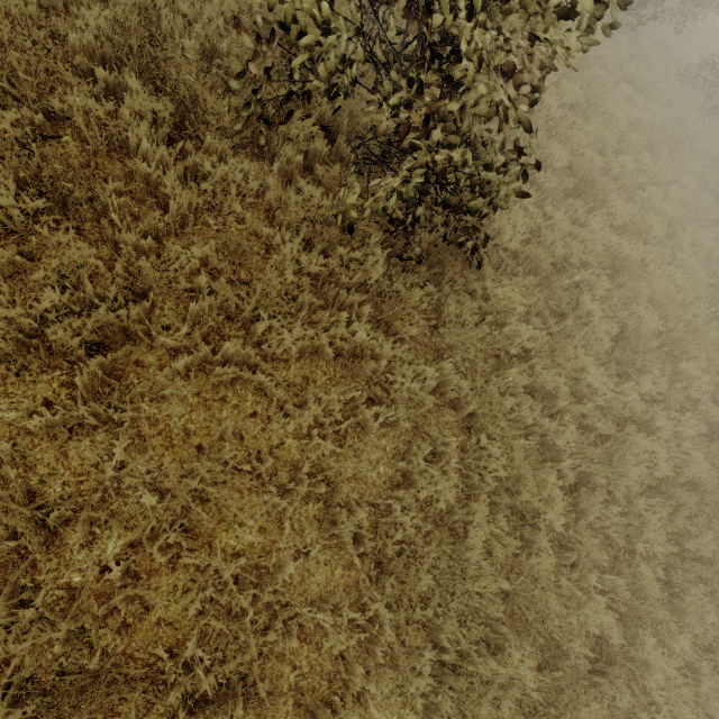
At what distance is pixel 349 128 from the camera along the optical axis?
4777 mm

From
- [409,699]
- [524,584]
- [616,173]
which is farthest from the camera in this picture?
[616,173]

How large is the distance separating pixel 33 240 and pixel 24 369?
3.66 feet

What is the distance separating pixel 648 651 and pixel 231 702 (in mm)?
4420

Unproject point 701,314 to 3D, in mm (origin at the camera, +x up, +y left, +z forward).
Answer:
(1049, -7888, 8289)

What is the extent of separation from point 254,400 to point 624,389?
5735 mm

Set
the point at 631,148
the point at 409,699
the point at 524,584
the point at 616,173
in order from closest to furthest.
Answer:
the point at 409,699 < the point at 524,584 < the point at 616,173 < the point at 631,148

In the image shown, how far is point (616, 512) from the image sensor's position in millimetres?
4875

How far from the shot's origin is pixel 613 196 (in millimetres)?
7297

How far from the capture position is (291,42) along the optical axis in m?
3.05

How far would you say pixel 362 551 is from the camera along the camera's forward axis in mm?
3166

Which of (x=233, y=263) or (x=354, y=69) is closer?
(x=354, y=69)

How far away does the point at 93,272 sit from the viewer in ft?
10.3

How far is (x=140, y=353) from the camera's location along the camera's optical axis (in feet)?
10.1

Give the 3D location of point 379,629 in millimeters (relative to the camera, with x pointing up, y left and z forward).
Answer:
(-2277, -166, 3029)

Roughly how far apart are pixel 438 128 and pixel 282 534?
3.78 m

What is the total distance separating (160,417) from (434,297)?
326 cm

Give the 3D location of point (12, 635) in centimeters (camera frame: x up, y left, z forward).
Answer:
(-153, 192, 199)

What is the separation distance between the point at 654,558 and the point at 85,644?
6141mm

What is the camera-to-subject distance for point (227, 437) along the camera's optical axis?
3070 millimetres

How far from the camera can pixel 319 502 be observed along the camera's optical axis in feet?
11.1

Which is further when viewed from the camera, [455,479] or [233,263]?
[233,263]
